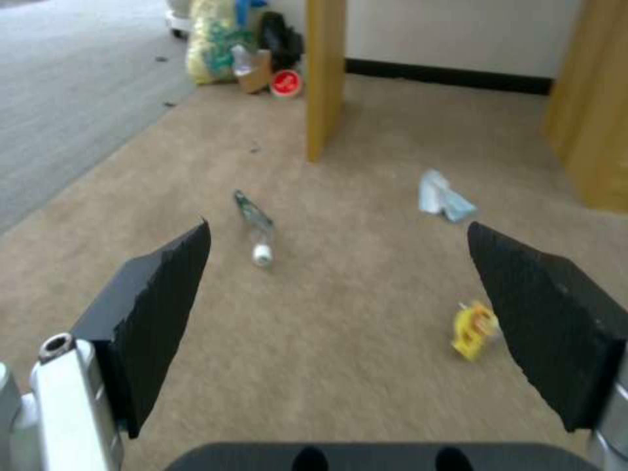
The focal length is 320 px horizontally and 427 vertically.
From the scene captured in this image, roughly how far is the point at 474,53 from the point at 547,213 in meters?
0.706

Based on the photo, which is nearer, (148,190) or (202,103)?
(148,190)

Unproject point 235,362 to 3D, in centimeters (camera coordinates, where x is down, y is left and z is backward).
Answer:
(14.6, 12.0, -48.4)

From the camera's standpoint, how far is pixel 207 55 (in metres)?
1.231

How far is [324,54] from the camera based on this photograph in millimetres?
828

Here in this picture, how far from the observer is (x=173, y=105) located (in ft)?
3.787

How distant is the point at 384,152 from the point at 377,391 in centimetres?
58.7

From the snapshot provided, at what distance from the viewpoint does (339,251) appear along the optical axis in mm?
642

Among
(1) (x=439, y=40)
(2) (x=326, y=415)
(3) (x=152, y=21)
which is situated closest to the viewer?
(2) (x=326, y=415)

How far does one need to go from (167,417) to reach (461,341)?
1.419 feet

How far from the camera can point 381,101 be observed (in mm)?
1171

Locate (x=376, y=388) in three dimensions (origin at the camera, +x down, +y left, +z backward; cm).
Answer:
(16.5, -9.0, -45.5)

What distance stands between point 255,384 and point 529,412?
38.3 cm

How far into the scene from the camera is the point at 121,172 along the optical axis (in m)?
0.846

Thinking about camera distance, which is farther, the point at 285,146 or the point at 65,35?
the point at 65,35

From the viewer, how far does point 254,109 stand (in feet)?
3.687

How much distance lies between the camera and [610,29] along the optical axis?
723 millimetres

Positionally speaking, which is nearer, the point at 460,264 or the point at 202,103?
the point at 460,264

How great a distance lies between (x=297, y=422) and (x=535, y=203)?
68.2 cm

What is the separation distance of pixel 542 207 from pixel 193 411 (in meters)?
0.796

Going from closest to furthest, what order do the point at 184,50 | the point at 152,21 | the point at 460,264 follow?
the point at 460,264 → the point at 184,50 → the point at 152,21

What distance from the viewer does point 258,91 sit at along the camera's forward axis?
1.241m

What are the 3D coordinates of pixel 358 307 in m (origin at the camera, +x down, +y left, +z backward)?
(0.093, -0.077, -0.550)
